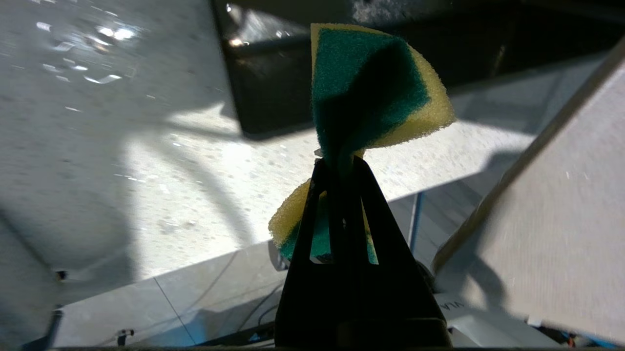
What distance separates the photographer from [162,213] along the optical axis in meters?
0.236

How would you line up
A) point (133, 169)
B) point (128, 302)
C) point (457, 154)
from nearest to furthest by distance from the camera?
point (133, 169) → point (457, 154) → point (128, 302)

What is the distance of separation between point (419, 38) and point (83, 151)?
24.9 centimetres

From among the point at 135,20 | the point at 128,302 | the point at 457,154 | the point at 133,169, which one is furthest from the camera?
the point at 128,302

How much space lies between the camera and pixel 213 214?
0.250m

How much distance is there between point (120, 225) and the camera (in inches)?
9.05

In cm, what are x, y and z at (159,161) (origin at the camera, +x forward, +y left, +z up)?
(21.9, 10.6, 1.4)

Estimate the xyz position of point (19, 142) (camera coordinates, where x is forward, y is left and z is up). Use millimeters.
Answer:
(186, 174, 23)

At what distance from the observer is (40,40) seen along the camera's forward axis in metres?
0.166

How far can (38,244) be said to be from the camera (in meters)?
0.218

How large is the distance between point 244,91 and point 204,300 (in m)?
1.428

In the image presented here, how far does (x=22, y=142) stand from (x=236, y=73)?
133mm

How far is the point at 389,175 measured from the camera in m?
0.289

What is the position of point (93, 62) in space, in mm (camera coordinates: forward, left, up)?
(179, 125, 68)

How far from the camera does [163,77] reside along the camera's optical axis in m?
0.196

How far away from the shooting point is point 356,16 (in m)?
0.220

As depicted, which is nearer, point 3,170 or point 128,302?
point 3,170

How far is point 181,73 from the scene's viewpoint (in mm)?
199

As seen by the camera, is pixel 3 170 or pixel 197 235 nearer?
pixel 3 170

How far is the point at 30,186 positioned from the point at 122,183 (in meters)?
0.051

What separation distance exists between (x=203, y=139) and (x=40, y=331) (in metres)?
0.170

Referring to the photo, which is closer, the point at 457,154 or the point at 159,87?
the point at 159,87

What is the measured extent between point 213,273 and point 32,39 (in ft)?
4.418
